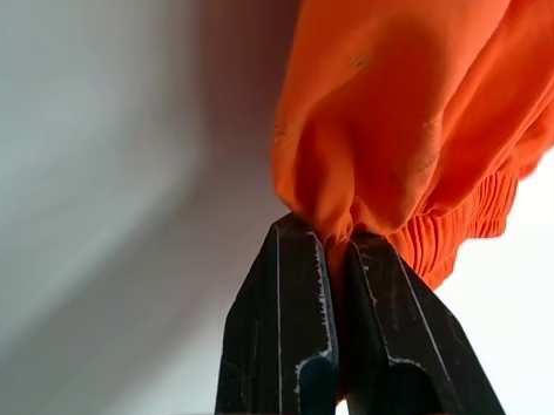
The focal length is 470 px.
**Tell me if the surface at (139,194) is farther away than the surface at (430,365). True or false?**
True.

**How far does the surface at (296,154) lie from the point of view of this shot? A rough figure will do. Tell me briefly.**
About 8 cm.

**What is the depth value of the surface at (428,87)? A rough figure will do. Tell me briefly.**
7 cm or so.

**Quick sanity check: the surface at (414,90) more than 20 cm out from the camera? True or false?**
False.

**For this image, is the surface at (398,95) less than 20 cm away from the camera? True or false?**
True.

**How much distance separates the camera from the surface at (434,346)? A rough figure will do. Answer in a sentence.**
I'd say 6 cm.

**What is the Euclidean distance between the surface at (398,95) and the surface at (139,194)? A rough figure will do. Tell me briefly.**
Around 5 cm.

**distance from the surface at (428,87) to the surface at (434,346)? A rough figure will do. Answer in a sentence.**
The distance is about 4 cm.

